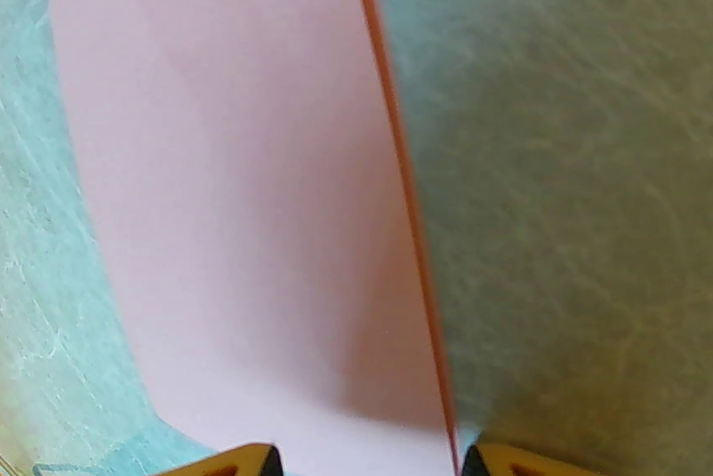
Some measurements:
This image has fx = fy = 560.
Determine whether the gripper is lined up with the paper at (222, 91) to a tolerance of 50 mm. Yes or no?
No

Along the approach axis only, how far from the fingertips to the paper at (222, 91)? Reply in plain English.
About 36 mm along the axis.

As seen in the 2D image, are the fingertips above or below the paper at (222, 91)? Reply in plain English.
In the 2D image, the fingertips are below the paper at (222, 91).

